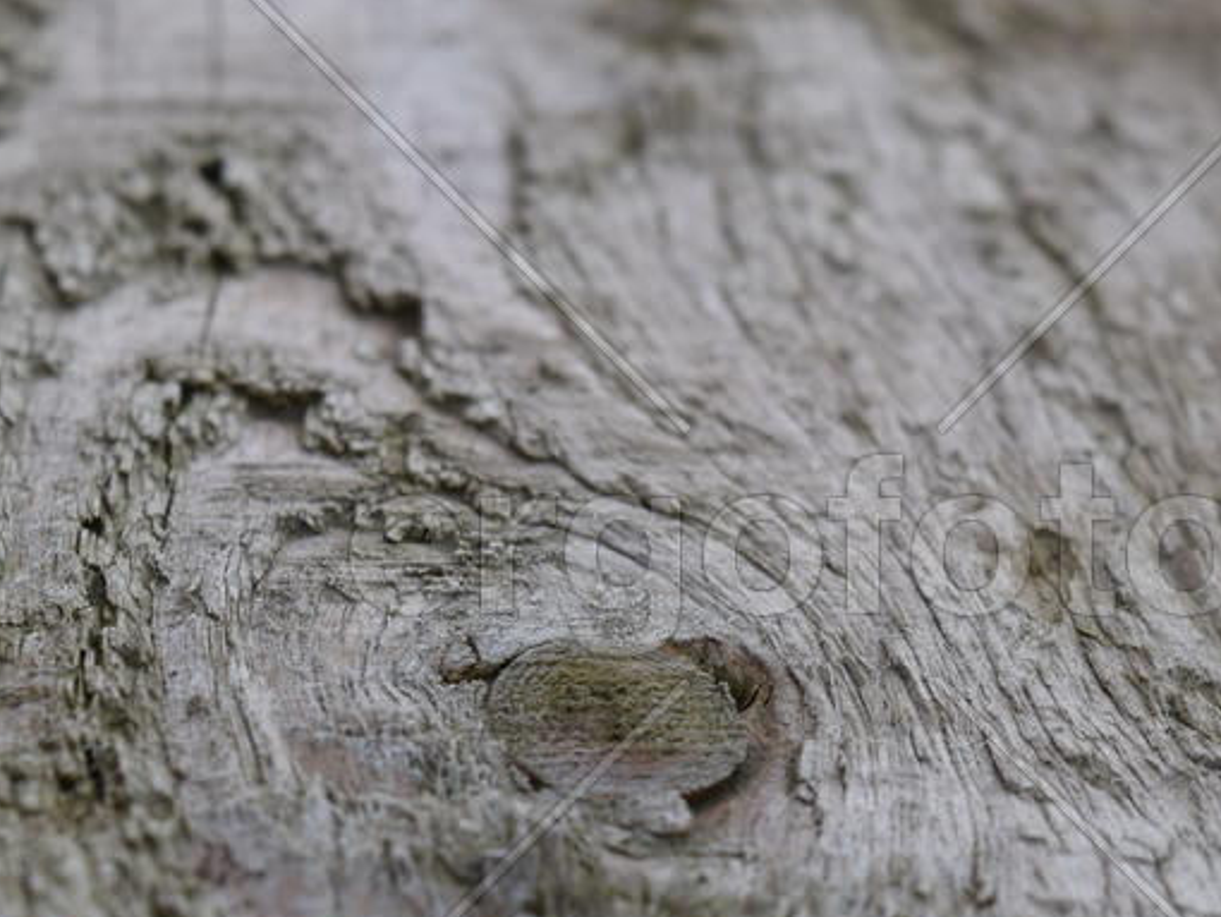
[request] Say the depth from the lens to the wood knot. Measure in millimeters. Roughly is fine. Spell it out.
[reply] Two hundred five millimetres.
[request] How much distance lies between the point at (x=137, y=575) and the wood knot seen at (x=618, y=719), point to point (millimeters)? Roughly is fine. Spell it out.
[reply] Forty-two millimetres.
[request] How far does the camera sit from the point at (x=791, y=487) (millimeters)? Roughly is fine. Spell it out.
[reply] Two hundred twenty-four millimetres.
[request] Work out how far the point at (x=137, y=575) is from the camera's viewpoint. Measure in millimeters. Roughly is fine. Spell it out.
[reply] Two hundred ten millimetres.
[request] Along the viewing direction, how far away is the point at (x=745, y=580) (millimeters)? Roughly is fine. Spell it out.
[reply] Two hundred fifteen millimetres.
